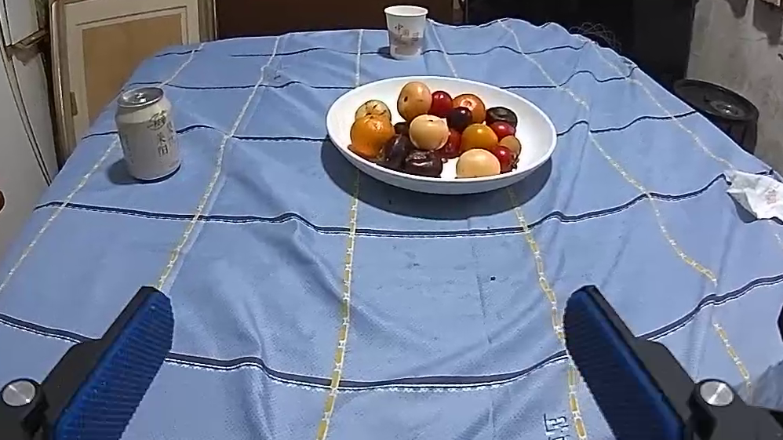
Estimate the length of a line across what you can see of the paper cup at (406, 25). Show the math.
True span: about 9.2 cm
Opposite edges: (406, 5), (406, 59)
Span in the image = 59 - 5 = 54 px
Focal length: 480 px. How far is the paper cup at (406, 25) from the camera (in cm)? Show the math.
Distance from the camera = focal length * true span / span in the image = 480 * 9.2 / 54 = 81.8 cm
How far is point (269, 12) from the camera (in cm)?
157.5
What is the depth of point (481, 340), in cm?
31.1
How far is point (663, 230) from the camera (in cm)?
39.9
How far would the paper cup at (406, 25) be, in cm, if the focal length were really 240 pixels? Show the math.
Distance from the camera = focal length * true span / span in the image = 240 * 9.2 / 54 = 40.9 cm
